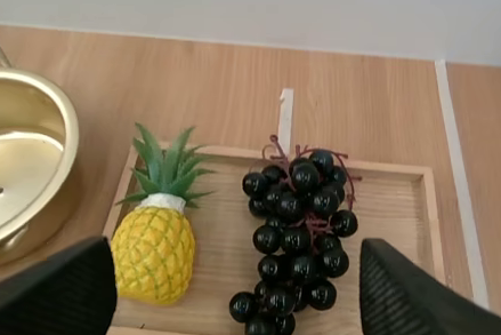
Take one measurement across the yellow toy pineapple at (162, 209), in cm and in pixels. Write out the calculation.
Real size ≈ 12.2 cm
Edges: (142, 300), (178, 137)
Size in the image = √((178 − 142)² + (300 − 137)²) = 167 px
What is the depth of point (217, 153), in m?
0.38
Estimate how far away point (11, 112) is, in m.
0.38
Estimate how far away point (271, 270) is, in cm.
30.8
